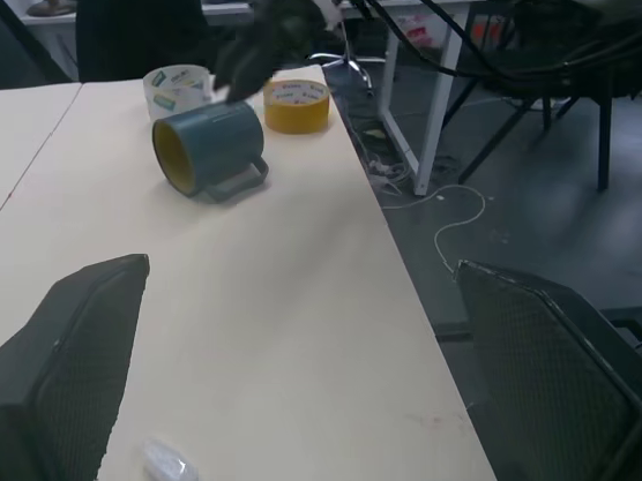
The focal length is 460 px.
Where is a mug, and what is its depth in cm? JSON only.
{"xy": [209, 144], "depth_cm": 45.2}
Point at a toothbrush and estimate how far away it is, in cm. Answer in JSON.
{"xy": [176, 474], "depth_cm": 26.6}
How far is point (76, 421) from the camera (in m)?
0.07
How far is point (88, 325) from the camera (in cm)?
7.0
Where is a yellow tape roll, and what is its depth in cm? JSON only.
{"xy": [297, 104], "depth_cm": 58.8}
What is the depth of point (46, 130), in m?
0.67
